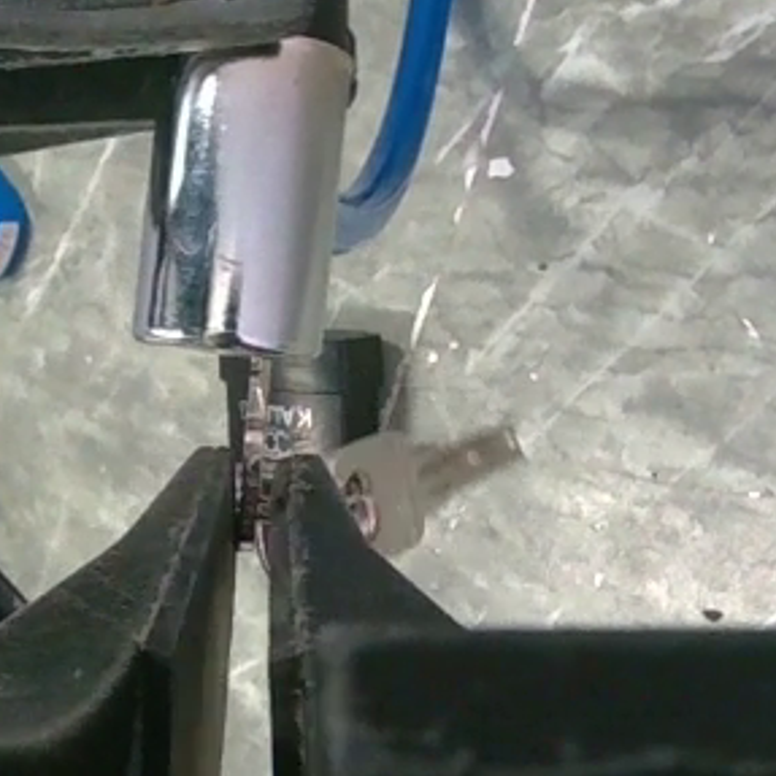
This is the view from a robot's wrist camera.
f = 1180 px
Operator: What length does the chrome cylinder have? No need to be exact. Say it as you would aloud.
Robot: Thirty-six millimetres
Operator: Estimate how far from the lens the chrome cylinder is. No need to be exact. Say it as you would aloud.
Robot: One hundred forty-two millimetres
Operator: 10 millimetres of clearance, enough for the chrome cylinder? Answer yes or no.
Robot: No
